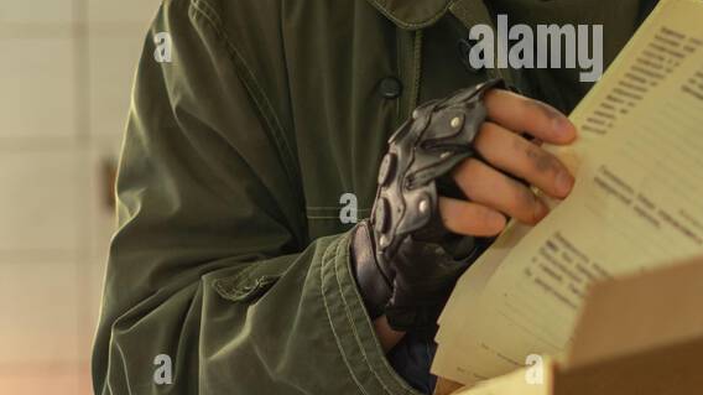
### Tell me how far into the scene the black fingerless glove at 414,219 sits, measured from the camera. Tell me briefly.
Approximately 5.1 feet.

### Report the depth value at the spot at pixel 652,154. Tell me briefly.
Around 5.1 feet.

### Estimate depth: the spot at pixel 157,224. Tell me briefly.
5.7 feet.

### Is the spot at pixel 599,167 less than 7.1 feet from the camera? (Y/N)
Y

